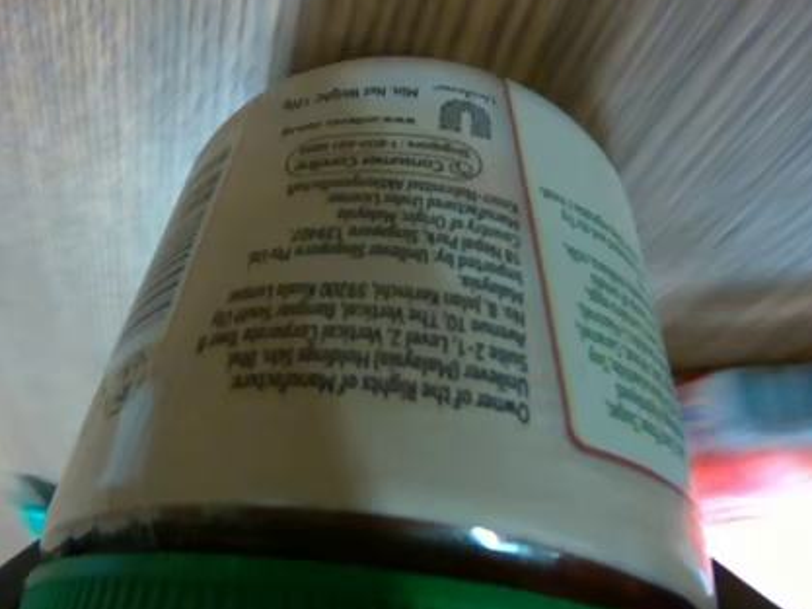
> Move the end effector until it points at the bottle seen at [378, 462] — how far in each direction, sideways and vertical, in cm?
0.1 centimetres to the right and 4.0 centimetres up
